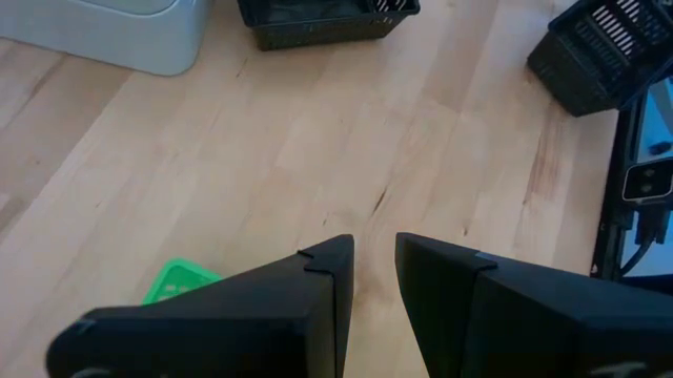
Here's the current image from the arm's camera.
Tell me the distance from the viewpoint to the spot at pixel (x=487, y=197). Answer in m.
0.337 m
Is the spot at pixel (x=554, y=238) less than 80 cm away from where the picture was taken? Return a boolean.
true
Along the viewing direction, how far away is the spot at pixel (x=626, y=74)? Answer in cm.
36.8 cm
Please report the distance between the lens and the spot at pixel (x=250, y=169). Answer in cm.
28.8 cm
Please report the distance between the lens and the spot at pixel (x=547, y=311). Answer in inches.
1.7 in
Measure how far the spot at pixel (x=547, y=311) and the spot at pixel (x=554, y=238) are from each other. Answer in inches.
14.2 in
